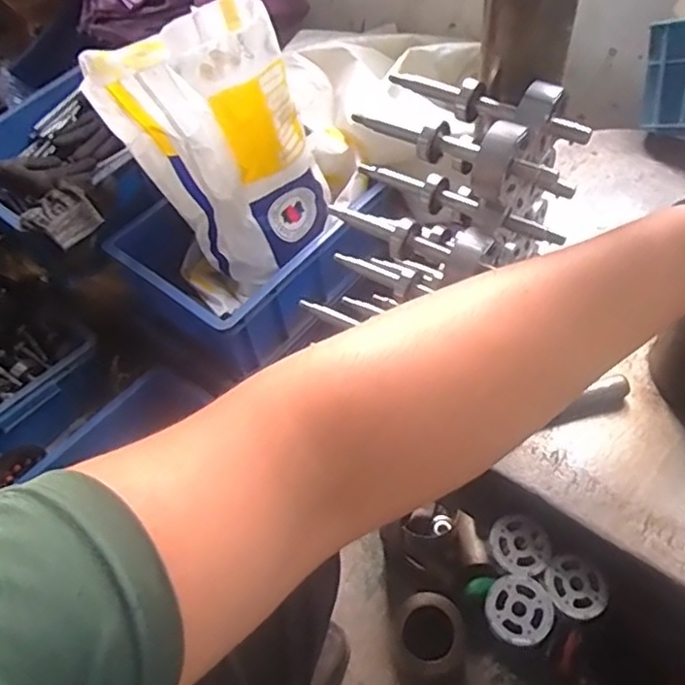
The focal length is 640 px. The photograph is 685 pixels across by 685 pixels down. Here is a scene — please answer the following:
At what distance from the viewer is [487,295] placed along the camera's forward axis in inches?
12.24

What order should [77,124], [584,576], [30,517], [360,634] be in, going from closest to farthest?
[30,517], [584,576], [360,634], [77,124]

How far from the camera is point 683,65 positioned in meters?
0.683

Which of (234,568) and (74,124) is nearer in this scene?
(234,568)

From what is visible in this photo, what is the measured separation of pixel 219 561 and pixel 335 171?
88.3cm

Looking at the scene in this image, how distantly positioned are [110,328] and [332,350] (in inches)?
35.25

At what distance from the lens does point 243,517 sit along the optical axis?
0.260 meters

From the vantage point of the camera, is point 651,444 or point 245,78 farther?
point 245,78

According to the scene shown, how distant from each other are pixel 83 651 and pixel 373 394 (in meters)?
0.142

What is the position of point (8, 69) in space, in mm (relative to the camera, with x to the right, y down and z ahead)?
(-742, -607, 1401)

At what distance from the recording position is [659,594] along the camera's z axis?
805 mm

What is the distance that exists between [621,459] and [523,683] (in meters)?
0.455

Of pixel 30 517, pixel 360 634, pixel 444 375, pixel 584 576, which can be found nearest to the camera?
pixel 30 517

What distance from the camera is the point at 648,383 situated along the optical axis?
0.585 meters

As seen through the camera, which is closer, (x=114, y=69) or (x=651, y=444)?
(x=651, y=444)

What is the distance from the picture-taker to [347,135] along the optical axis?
1.031m

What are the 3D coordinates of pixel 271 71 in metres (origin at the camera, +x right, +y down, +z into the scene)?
(-0.092, -0.351, 0.811)

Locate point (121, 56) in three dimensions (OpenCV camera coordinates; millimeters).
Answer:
(-295, -383, 841)

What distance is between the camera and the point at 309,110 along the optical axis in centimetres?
105.7

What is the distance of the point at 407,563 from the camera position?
0.923 metres

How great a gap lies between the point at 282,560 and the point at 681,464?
0.410 meters

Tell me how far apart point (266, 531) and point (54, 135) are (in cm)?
101.1

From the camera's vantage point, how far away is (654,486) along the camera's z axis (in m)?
0.533
